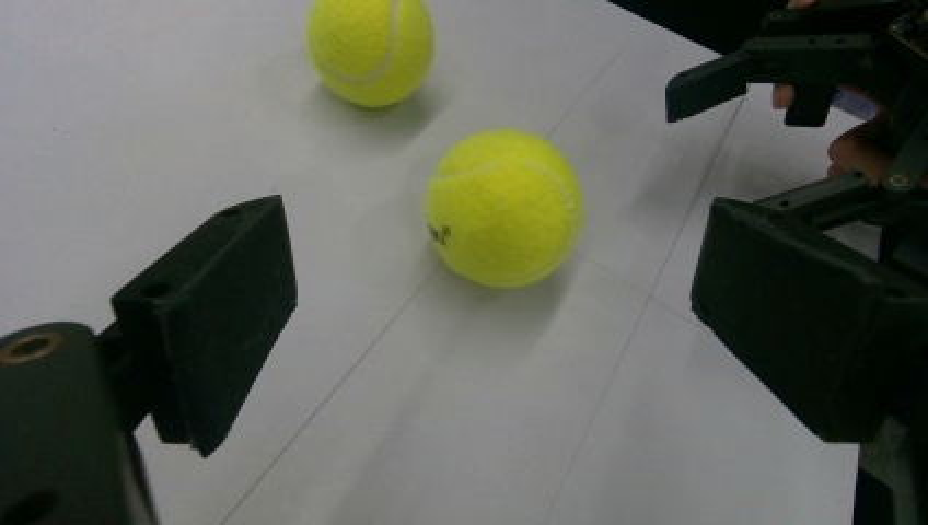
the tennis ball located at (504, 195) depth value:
174 millimeters
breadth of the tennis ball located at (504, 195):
63 millimeters
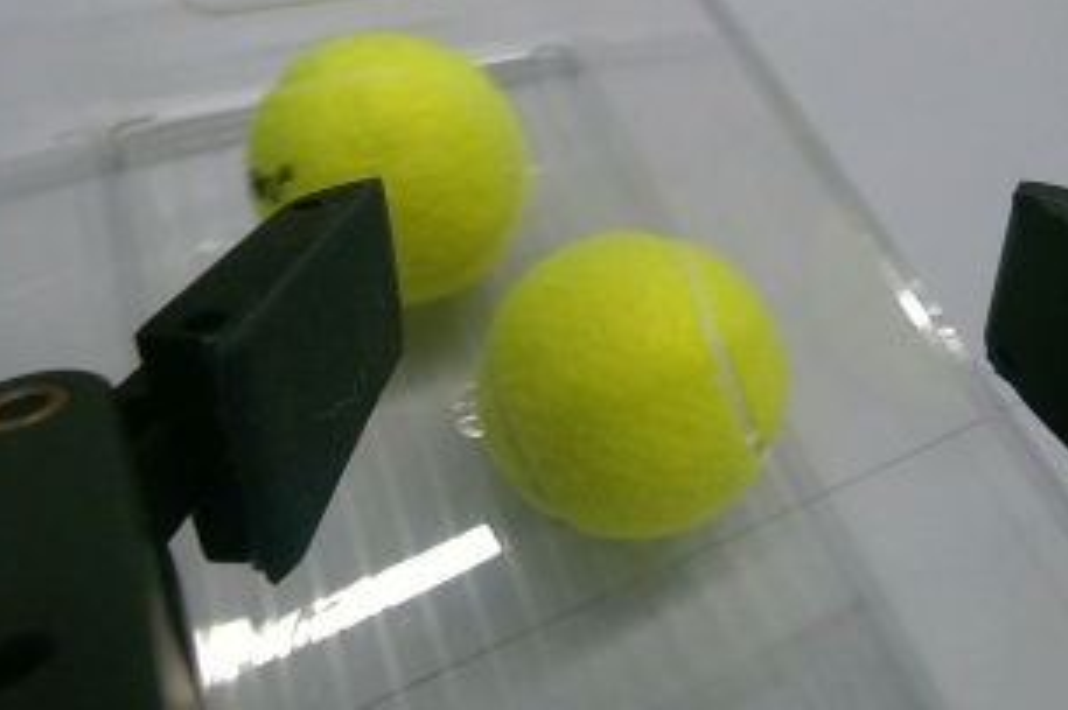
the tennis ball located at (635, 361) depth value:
154 millimeters
